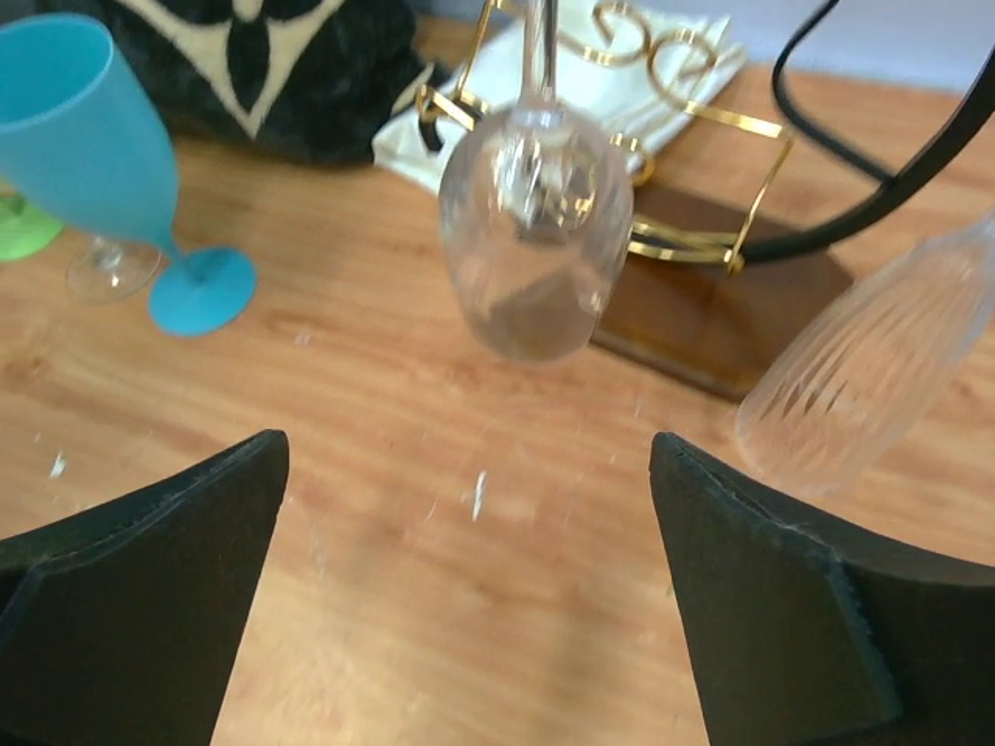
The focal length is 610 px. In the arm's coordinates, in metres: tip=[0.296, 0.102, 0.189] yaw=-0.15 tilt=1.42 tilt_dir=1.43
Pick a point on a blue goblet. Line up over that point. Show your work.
Blue goblet: pixel (87, 156)
Going straight down, the gripper lands at: (505, 594)
Offset right in the picture ≈ -0.183 m
Offset up in the picture ≈ 0.165 m
Picture right, in the arm's axes = (cos(yaw), sin(yaw)) = (cos(-0.15), sin(-0.15)) = (0.989, -0.149)
Picture up, in the arm's axes = (-sin(yaw), cos(yaw)) = (0.149, 0.989)
Move = offset right × picture right + offset up × picture up = -0.183 × (0.989, -0.149) + 0.165 × (0.149, 0.989) = (-0.156, 0.190) m
Target = tip + move = (0.296, 0.102) + (-0.156, 0.190) = (0.140, 0.292) m
Distance to move = √((-0.156)² + 0.190²) = 0.246 m
Lined up already (within 0.02 m)? 0.246 ≥ 0.02, so no
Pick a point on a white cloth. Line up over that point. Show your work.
White cloth: pixel (619, 97)
Going straight down, the gripper lands at: (505, 594)
Offset right in the picture ≈ 0.087 m
Offset up in the picture ≈ 0.330 m
Picture right, in the arm's axes = (cos(yaw), sin(yaw)) = (cos(-0.15), sin(-0.15)) = (0.989, -0.149)
Picture up, in the arm's axes = (-sin(yaw), cos(yaw)) = (0.149, 0.989)
Move = offset right × picture right + offset up × picture up = 0.087 × (0.989, -0.149) + 0.330 × (0.149, 0.989) = (0.135, 0.313) m
Target = tip + move = (0.296, 0.102) + (0.135, 0.313) = (0.431, 0.415) m
Distance to move = √(0.135² + 0.313²) = 0.341 m
Lined up already (within 0.02 m)? 0.341 ≥ 0.02, so no
